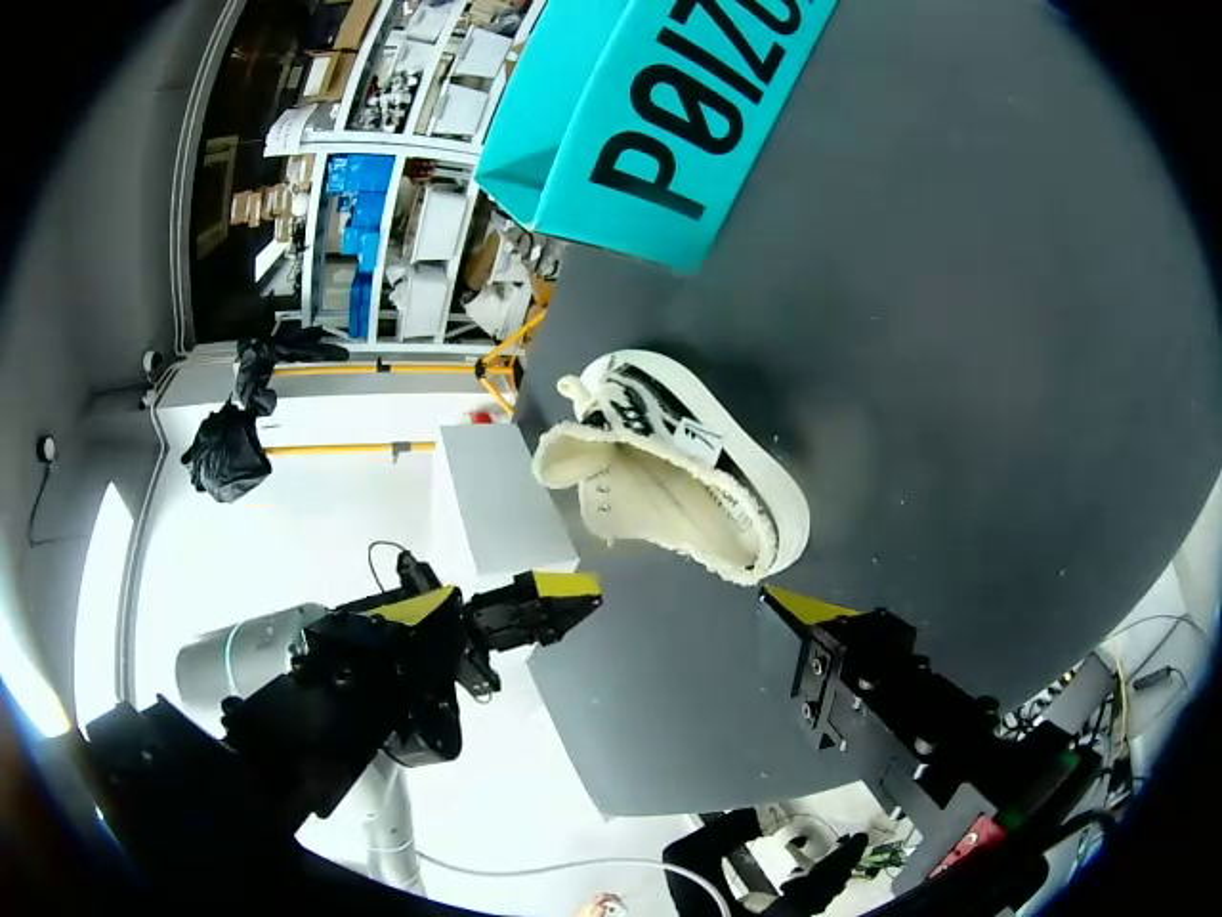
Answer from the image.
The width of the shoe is 5 inches.
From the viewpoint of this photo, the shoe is 12 inches away.
